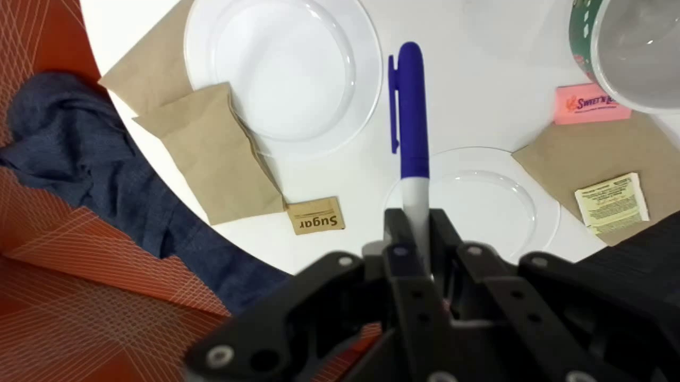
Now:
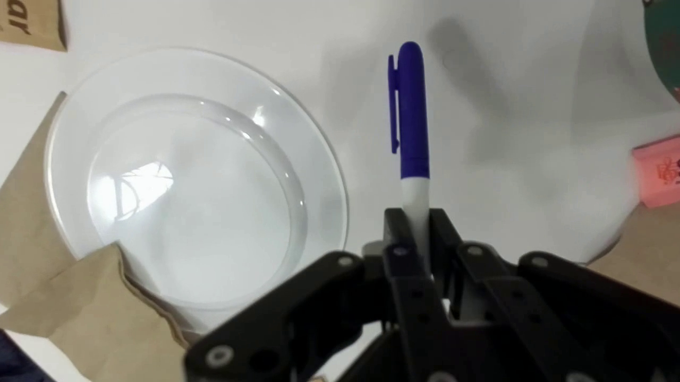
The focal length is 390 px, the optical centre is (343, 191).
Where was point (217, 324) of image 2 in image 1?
[277, 150]
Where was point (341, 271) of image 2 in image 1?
on the gripper
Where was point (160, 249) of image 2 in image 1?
[252, 92]
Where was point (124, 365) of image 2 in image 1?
[208, 167]
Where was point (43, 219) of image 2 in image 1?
[177, 56]
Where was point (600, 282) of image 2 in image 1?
on the gripper
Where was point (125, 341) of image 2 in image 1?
[214, 150]
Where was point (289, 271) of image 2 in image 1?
[333, 124]
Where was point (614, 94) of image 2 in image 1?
[555, 50]
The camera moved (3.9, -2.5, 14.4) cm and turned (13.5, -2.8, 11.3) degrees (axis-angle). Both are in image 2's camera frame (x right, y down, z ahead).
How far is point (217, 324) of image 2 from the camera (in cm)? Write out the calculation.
In image 1: (277, 150)
Lens distortion: small
Without the rotation = (277, 150) rotated by (-13.5, 2.8, -11.3) degrees = (298, 254)
Disparity in x = 298 - 217 = 81 px
Pixels from centre = 298 - 343 = -45 px
Depth = (focal length * move right - pixels from centre * move ahead) / disparity = (390 * 3.9 - (-45) * 14.4) / 81 = (1521 - (-648)) / 81 = 2169 / 81 = 26.8 cm
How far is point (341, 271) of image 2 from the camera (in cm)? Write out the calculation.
In image 1: it moves with the camera, so can't triangulate
Depth ~ 11.4 cm
